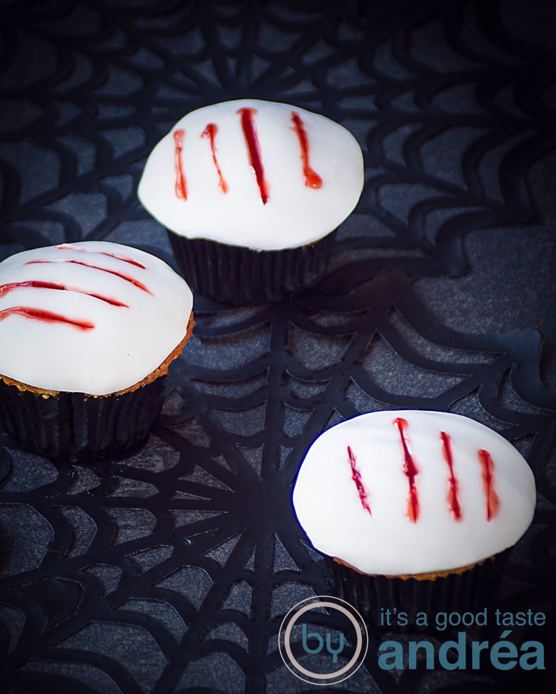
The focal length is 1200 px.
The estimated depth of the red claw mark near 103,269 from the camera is 391 millimeters.
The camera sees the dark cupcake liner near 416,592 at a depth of 345 millimeters.
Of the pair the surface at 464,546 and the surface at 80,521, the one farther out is the surface at 80,521.
